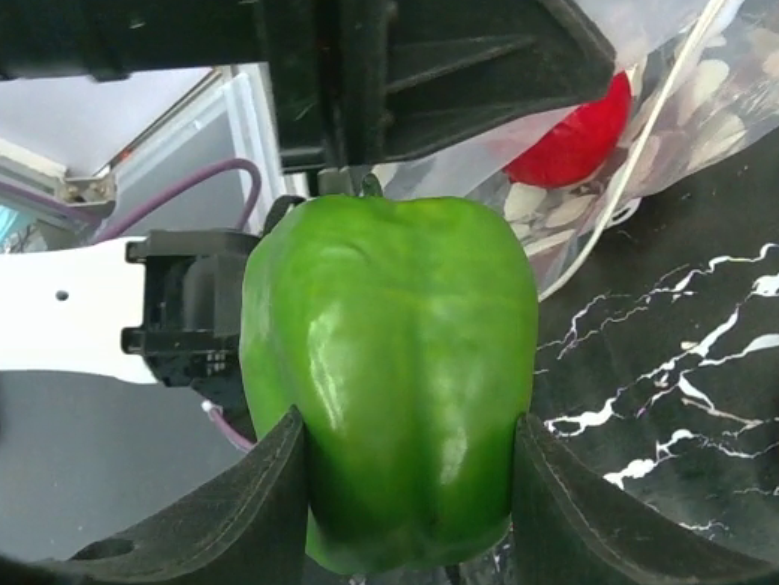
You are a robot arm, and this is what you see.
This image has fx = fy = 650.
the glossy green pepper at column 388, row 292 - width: 66 millimetres
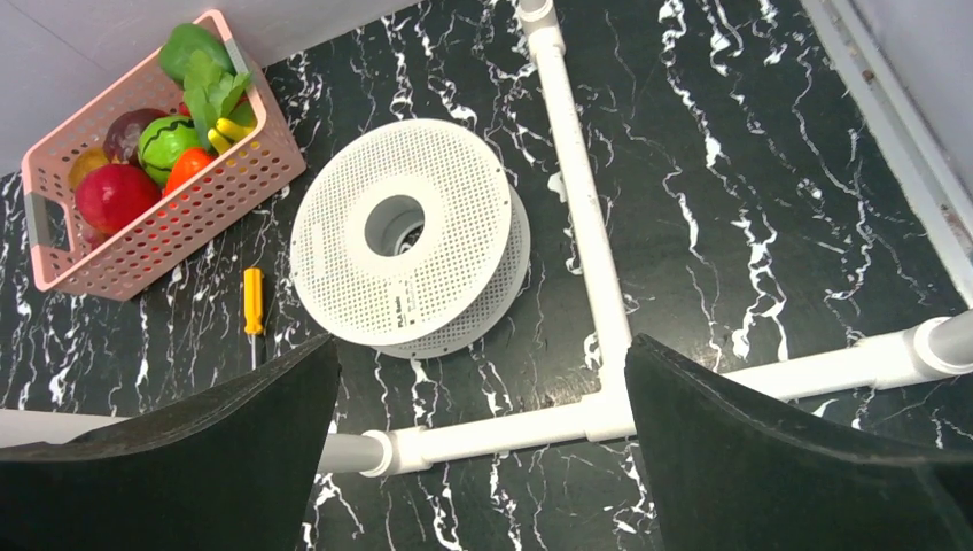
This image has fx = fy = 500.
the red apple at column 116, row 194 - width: 72 millimetres
